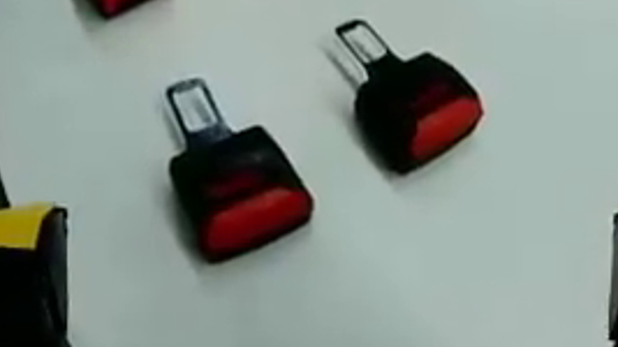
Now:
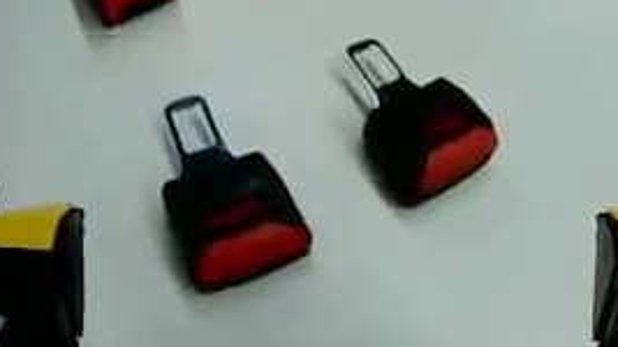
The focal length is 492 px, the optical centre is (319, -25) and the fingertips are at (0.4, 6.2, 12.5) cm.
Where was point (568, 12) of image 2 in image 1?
out of view
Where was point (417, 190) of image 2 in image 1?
[409, 158]
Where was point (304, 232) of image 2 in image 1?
[306, 199]
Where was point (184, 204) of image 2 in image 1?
[189, 179]
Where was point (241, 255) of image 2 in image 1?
[247, 224]
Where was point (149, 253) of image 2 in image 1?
[158, 225]
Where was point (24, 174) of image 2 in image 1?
[29, 161]
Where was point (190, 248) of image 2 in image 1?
[198, 220]
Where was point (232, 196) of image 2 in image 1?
[236, 169]
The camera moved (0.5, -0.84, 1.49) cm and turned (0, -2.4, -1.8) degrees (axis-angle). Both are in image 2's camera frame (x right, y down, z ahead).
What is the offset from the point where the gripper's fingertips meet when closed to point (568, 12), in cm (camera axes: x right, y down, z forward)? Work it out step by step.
In image 1: out of view, so can't triangulate
Depth by eye ≈ 31.5 cm
Right of the camera ≈ 17.5 cm
Down from the camera ≈ 2.6 cm
Offset = (right, down, depth) − fingertips = (17.5, 2.6, 31.5) − (0.4, 6.2, 12.5) = (17.1, -3.6, 19.0) cm
Between the fingers? no
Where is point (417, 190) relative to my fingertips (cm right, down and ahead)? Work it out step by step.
In image 1: (409, 158)
Lens distortion: too large to triangulate
Depth by eye ≈ 19.8 cm
Right of the camera ≈ 4.3 cm
Down from the camera ≈ 9.5 cm
Offset = (right, down, depth) − fingertips = (4.3, 9.5, 19.8) − (0.4, 6.2, 12.5) = (3.9, 3.3, 7.3) cm
Between the fingers? no
